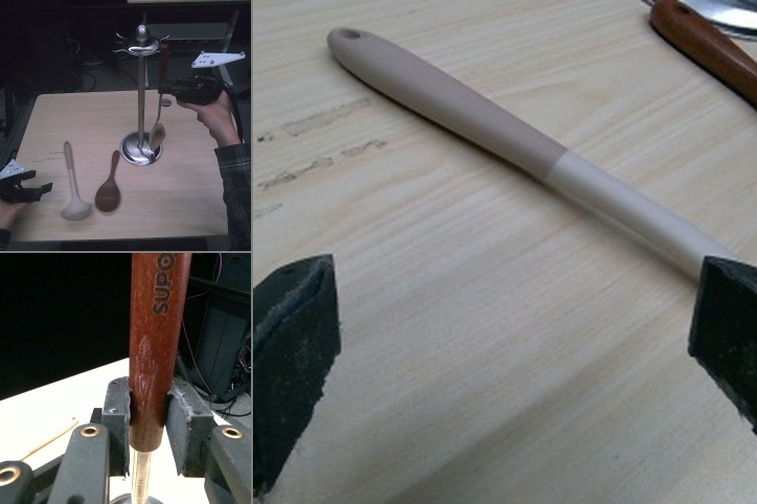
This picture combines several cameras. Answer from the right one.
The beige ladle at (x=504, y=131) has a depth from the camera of 18.2 centimetres.
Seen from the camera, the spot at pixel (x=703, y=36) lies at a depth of 25.0 centimetres.
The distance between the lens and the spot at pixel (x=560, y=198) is 18.4 centimetres.
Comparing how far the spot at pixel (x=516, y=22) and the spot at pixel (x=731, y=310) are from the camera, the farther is the spot at pixel (x=516, y=22).
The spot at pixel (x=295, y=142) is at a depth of 17.8 centimetres.
